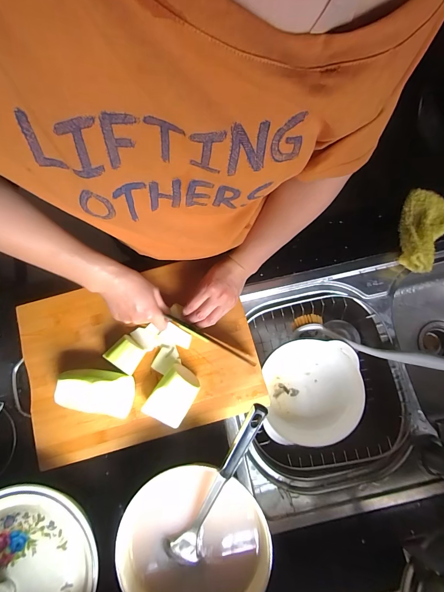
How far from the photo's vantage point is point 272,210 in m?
0.443

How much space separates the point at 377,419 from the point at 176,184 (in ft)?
1.721

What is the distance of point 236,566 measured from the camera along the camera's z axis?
1.331 feet

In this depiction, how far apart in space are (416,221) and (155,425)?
1.967 ft

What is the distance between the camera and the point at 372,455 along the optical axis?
1.705 feet

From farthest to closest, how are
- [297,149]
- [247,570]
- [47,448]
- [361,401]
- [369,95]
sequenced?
[361,401] > [47,448] > [247,570] > [297,149] > [369,95]

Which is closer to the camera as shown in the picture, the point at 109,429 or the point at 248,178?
the point at 248,178

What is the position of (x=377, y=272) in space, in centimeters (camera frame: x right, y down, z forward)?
(30.3, -4.6, 58.0)

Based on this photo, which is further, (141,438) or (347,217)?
(347,217)

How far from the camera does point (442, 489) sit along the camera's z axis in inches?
18.37

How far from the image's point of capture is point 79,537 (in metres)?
0.420

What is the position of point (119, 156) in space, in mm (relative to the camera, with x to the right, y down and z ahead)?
(-84, -115, 245)

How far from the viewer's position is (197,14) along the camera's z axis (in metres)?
0.162

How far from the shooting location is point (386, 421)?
53.2 centimetres

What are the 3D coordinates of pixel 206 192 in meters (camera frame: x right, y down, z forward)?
(-0.015, -0.103, 0.296)

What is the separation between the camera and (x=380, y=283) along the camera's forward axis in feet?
1.888

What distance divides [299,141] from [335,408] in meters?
0.505

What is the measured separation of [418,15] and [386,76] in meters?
0.031

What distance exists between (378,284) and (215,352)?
341 millimetres

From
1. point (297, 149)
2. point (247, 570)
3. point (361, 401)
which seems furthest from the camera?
point (361, 401)

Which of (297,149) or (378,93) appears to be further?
(297,149)

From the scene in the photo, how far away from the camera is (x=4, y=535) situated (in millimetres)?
412

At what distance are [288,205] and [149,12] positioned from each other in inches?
11.95
